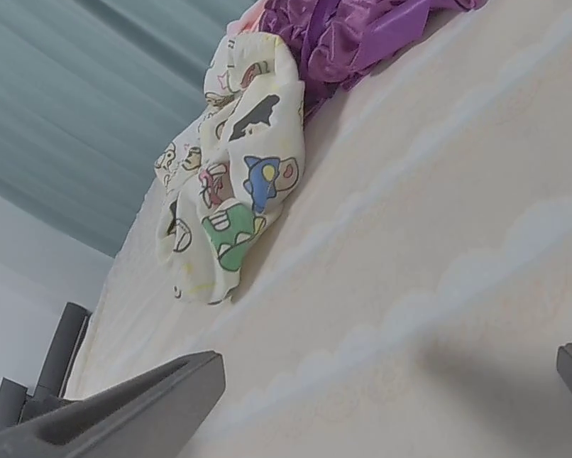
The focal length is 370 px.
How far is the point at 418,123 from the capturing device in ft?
0.570

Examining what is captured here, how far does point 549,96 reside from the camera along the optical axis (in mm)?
106

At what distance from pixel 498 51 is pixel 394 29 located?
0.090 metres

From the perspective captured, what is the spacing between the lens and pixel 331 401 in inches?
5.73

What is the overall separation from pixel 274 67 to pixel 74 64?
1.821 meters

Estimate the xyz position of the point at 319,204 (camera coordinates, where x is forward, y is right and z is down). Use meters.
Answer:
(0.228, 0.021, -0.015)

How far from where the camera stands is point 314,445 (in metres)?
0.143

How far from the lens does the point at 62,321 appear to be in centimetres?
234.8

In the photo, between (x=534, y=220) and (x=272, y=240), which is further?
(x=272, y=240)

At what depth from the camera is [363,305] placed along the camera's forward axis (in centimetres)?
15.3

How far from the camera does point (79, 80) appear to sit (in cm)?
169.8

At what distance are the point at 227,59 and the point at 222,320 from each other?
0.248 meters

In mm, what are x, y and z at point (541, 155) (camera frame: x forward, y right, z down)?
(102, 85, -23)

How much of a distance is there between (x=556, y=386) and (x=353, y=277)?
0.333 feet

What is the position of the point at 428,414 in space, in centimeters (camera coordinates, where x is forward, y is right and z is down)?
(10.5, 4.1, 5.9)

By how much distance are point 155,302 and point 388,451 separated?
457 mm

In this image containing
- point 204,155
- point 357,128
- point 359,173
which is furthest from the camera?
point 204,155

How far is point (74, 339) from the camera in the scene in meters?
2.323

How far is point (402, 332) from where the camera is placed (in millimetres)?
129

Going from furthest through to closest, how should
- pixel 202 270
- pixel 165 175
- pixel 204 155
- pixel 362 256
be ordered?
1. pixel 165 175
2. pixel 204 155
3. pixel 202 270
4. pixel 362 256

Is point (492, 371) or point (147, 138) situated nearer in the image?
point (492, 371)

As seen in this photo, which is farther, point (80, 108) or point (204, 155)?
point (80, 108)

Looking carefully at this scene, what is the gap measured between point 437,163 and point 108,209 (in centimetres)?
254.6
